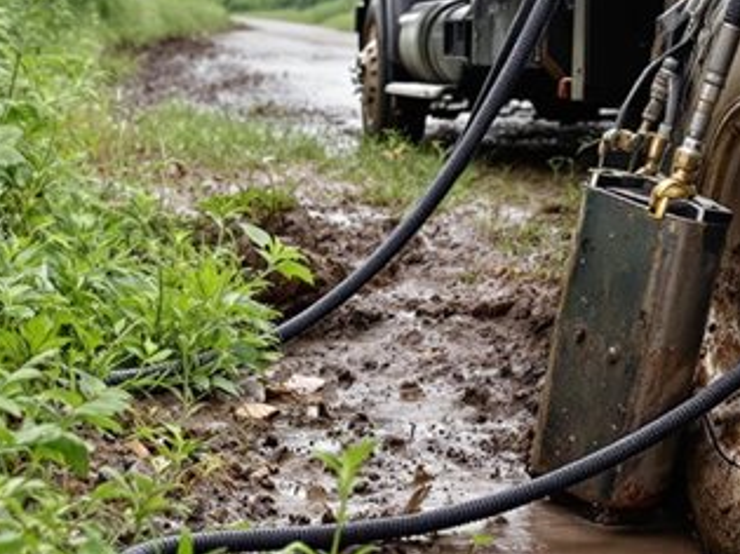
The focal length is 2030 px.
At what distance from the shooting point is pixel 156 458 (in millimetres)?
4291

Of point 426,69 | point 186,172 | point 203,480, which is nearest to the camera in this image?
point 203,480

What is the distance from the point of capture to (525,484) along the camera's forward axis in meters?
3.92

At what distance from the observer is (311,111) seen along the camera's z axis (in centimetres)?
1474

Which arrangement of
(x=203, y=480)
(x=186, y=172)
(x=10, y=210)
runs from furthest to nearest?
(x=186, y=172), (x=10, y=210), (x=203, y=480)

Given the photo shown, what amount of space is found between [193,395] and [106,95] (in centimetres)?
803

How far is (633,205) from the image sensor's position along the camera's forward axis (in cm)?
412

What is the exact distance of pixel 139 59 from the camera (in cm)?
2450

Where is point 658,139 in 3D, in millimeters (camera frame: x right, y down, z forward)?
(622, -295, 4353)

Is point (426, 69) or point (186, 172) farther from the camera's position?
point (426, 69)

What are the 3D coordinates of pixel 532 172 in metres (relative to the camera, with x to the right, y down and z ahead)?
(0.77, -0.50, 9.69)

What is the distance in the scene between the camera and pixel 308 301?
20.3ft

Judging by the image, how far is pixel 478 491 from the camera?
4445 mm

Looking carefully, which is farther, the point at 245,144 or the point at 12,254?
the point at 245,144

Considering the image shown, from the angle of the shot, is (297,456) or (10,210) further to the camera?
(10,210)

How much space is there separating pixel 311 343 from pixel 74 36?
11.8 metres

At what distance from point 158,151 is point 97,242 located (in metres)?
3.43

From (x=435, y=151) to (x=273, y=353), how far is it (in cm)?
514

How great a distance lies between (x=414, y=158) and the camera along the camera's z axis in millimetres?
9632

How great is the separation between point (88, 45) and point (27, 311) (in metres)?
12.2

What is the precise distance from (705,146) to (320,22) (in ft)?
150

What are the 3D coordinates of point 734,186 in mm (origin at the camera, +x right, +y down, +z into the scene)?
(779, -192, 4313)

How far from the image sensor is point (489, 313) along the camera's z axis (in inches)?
239
